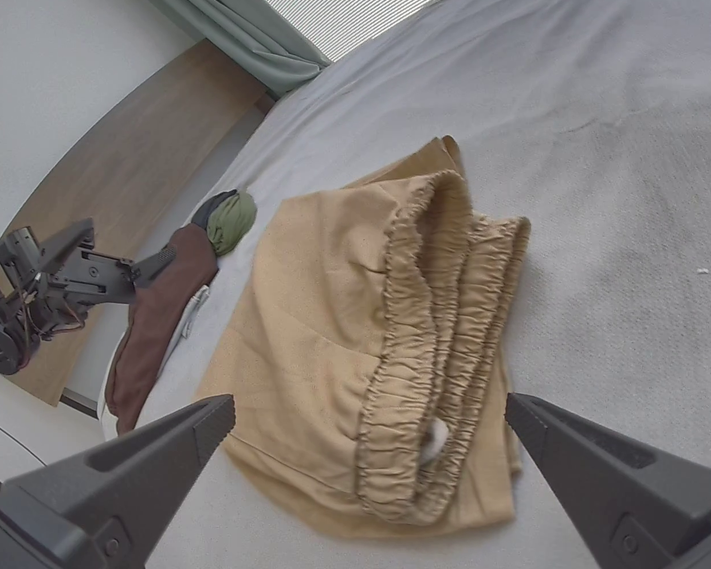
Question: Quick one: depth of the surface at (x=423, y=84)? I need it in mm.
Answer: 340

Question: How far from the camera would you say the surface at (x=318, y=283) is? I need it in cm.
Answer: 20.0

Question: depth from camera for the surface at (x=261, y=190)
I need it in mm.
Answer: 546

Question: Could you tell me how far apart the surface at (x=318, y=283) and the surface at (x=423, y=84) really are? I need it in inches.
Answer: 12.7

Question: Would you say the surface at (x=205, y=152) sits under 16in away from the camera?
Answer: No.

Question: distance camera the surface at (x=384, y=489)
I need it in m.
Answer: 0.107

